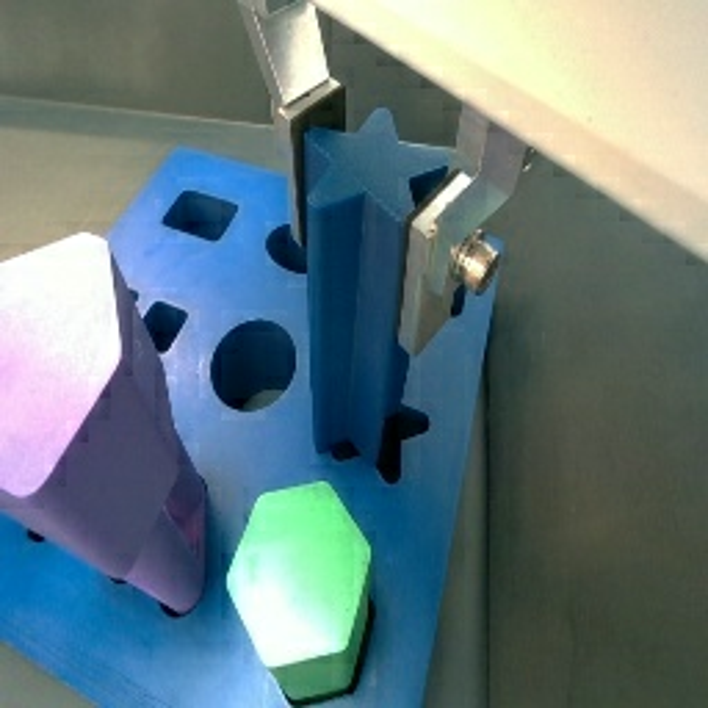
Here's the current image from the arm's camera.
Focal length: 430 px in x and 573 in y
Comparing pixel (78, 29) with pixel (380, 26), the nearer to the camera is pixel (380, 26).
The estimated distance from pixel (637, 253) to pixel (424, 537) is 15.1 cm.
Between pixel (424, 537) and pixel (366, 26), the one lying at greater depth is pixel (424, 537).
The distance between the lens and pixel (159, 51) is 38.9 cm.
From the viewpoint of this photo, pixel (637, 253) is 21.2 cm away.
Measured from the camera, pixel (579, 645) is 16.6 cm away.
